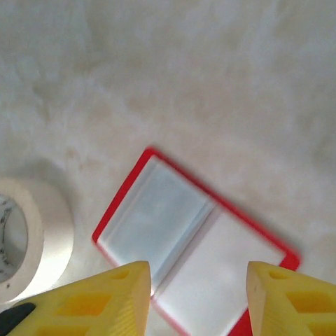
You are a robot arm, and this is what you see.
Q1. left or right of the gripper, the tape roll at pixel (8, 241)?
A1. Left, no doubt.

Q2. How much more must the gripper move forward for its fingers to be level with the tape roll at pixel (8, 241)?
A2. 6.4 in.

